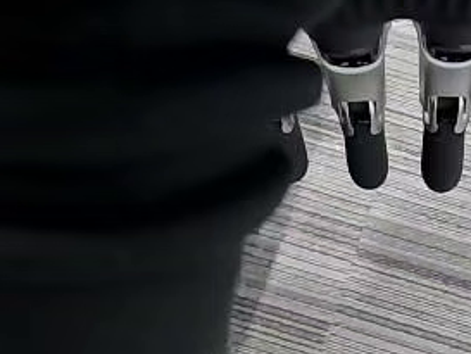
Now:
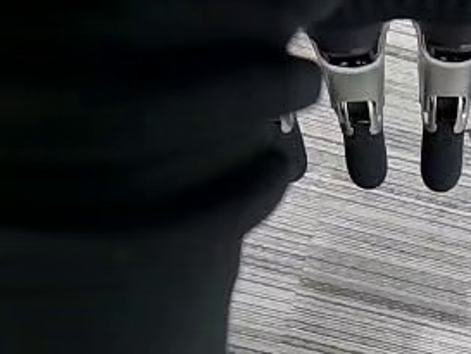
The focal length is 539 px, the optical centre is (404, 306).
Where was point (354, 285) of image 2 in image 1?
[410, 258]
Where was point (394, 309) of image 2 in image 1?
[449, 285]
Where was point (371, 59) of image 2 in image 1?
on the gripper
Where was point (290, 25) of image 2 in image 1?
on the gripper
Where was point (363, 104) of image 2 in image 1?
on the gripper
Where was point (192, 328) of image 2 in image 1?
on the gripper
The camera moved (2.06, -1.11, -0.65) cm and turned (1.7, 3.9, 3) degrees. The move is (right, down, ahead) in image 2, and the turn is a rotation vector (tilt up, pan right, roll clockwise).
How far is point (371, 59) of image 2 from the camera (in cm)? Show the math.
Same point in image 1: it moves with the camera, so can't triangulate
Depth by eye: about 17.0 cm
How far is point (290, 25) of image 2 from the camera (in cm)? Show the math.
Same point in image 1: it moves with the camera, so can't triangulate
Depth by eye: about 7.6 cm
